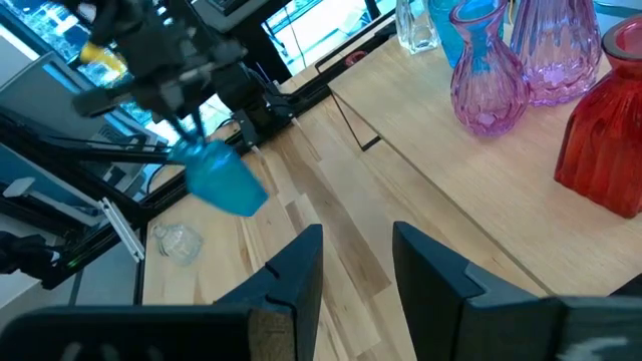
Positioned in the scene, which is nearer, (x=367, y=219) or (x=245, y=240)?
(x=367, y=219)

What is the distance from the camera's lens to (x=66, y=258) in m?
0.77

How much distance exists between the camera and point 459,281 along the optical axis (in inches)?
2.61

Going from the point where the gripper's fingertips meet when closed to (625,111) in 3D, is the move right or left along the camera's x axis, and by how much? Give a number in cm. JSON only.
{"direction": "right", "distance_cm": 14.4}

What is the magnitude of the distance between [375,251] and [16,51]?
3.58 m

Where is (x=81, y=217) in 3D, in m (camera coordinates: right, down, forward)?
(-1.376, 0.202, 1.801)

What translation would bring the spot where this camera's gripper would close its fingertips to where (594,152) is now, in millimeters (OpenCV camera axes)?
(151, -36, 86)

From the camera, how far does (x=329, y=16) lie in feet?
9.58

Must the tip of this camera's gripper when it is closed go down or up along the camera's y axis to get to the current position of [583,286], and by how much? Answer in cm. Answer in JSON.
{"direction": "down", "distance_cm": 4.5}

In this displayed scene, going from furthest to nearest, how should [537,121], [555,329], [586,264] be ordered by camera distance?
1. [537,121]
2. [586,264]
3. [555,329]

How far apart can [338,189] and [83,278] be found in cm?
63.7

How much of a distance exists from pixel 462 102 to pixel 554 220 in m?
0.11

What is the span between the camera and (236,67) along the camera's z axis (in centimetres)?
62.4

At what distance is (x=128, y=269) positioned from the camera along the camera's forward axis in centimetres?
67.1

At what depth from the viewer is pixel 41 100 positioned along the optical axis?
1.51m

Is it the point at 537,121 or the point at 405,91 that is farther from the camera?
the point at 405,91

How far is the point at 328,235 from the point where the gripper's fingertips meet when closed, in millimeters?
389

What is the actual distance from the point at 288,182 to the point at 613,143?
0.49 m

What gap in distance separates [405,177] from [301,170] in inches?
8.14

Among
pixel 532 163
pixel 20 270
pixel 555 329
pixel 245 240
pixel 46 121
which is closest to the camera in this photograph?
pixel 555 329

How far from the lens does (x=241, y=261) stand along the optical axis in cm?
54.0

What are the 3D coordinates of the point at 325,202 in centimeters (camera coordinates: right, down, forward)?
(-0.3, 3.5, 53.6)

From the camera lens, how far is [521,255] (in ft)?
0.72

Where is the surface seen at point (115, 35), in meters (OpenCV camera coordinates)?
(-0.206, -0.141, 0.313)

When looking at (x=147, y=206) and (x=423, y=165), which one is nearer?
(x=423, y=165)

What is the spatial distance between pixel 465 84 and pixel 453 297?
0.777 ft

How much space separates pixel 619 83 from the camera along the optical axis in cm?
16.4
